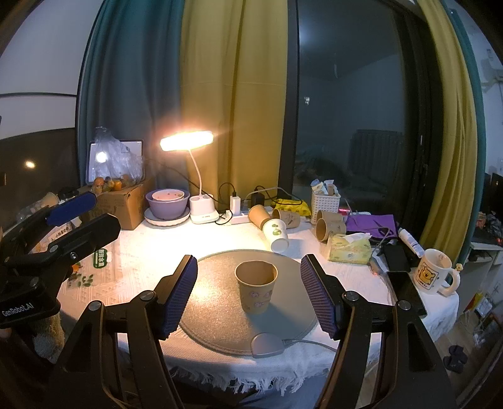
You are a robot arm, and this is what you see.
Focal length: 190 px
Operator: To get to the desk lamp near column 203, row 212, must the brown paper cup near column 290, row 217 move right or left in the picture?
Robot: left
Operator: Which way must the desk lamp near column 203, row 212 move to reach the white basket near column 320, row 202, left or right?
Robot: right
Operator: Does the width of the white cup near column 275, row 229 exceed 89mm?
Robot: no
